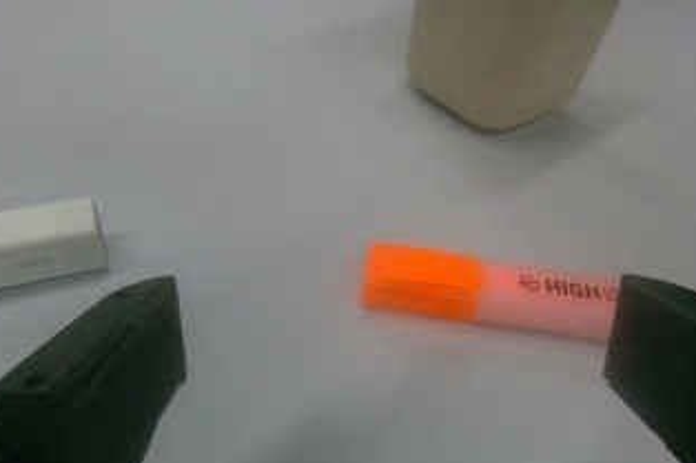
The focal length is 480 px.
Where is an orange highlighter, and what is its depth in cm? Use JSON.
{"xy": [424, 282], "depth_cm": 16.5}
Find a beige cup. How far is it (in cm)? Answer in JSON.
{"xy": [499, 52], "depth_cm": 22.1}
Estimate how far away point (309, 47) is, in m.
0.308
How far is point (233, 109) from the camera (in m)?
0.251
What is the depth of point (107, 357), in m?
0.067
